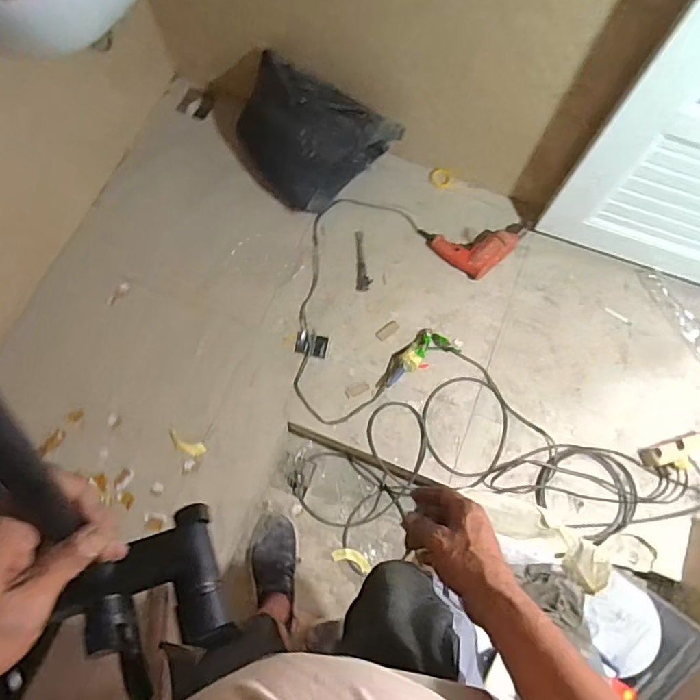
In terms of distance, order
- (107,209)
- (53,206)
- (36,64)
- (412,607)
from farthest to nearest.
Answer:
(107,209), (53,206), (36,64), (412,607)

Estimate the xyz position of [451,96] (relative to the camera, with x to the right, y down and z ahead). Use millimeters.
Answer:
(248, -621, 1258)

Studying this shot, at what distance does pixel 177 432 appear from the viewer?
126.9 cm

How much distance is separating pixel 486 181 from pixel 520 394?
595 millimetres

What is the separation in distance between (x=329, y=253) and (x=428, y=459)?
0.615m

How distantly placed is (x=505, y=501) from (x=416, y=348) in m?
0.422

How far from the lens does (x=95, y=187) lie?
4.783ft

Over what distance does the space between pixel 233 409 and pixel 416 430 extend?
462 mm

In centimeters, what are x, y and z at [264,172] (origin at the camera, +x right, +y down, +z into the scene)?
(-25.3, -52.3, 151.0)

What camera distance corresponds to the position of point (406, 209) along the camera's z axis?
1467 mm

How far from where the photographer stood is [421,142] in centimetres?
145.3

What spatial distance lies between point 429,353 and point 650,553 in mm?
688

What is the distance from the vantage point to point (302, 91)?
4.303ft

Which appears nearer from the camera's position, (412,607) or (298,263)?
(412,607)

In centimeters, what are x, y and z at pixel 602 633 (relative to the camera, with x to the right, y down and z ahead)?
(55.5, 62.3, 112.8)

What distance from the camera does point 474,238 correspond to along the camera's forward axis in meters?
1.423

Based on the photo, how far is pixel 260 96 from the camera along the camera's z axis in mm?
1440

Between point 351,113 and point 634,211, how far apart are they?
0.740 m

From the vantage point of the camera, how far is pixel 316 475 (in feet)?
4.484

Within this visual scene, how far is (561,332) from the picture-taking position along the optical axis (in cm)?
135.7

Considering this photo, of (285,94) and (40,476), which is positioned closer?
(40,476)

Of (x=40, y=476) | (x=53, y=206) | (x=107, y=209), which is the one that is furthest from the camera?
(x=107, y=209)

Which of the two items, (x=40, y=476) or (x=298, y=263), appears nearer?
(x=40, y=476)
